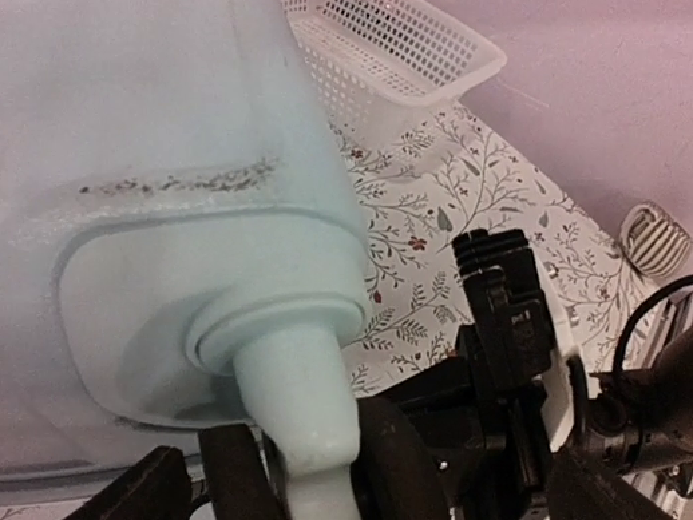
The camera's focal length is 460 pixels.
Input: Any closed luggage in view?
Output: No
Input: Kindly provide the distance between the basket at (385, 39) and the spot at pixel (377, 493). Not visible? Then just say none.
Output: Close to 653 mm.
